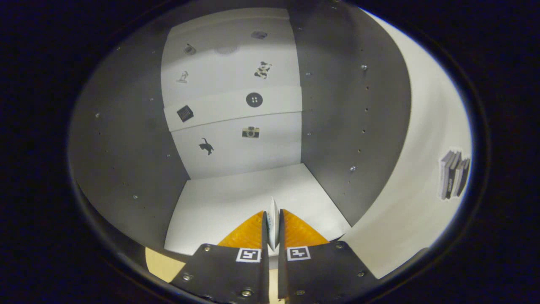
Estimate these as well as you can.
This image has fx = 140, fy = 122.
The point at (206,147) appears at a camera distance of 32.9 cm.
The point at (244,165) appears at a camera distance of 37.9 cm.
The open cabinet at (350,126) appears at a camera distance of 17.3 cm.
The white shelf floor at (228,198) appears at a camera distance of 28.1 cm.
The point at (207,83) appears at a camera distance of 25.2 cm.
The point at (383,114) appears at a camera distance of 10.8 cm.
